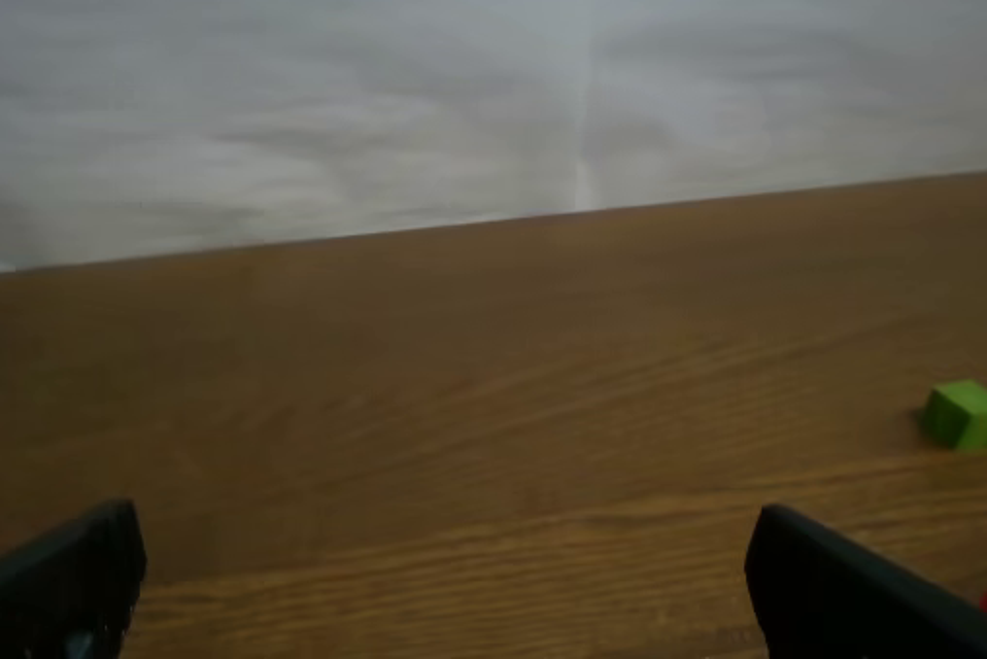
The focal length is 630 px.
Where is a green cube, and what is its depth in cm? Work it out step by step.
Location: (966, 416)
Endpoints: (945, 444), (984, 388)
Size in pixels = √((984 - 945)² + (444 - 388)²) = 68 px
True size ≈ 3.9 cm
Depth = focal length × true size / size in pixels = 630 × 3.9 / 68 = 36.1 cm
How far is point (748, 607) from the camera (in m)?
0.270
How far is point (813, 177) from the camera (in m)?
0.708
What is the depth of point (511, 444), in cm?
36.5
